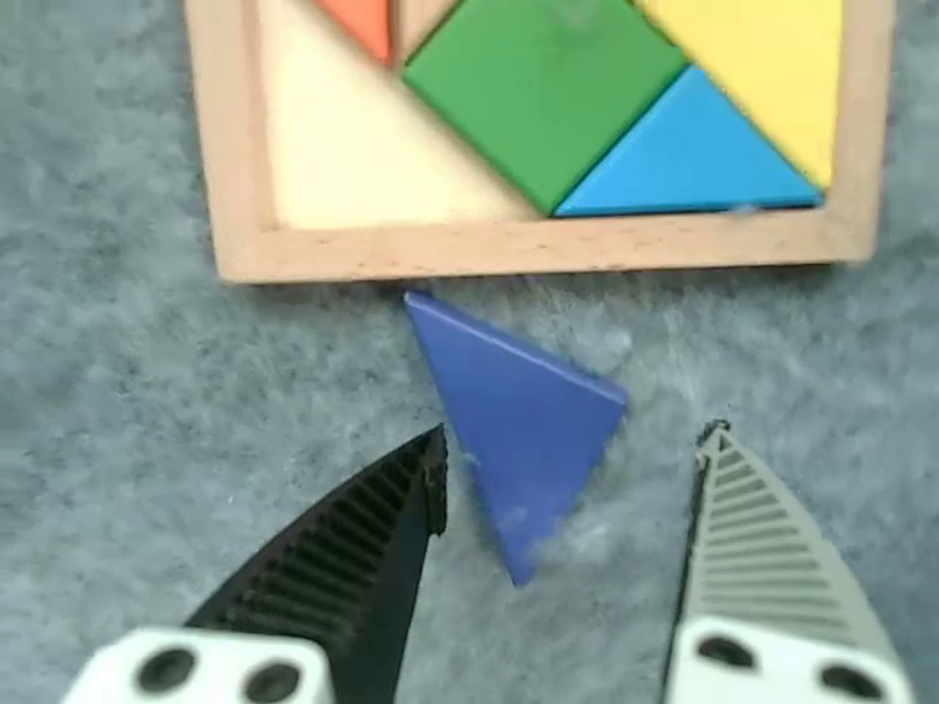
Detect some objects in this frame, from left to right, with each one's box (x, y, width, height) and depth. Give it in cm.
- wooden puzzle tray: [185, 0, 710, 283]; 12.3 cm
- green square block: [403, 0, 282, 214]; 11.4 cm
- dark blue triangle block: [405, 292, 221, 293]; 13.0 cm
- dark blue triangle block: [555, 66, 267, 151]; 11.6 cm
- yellow puzzle block: [635, 0, 207, 188]; 11.4 cm

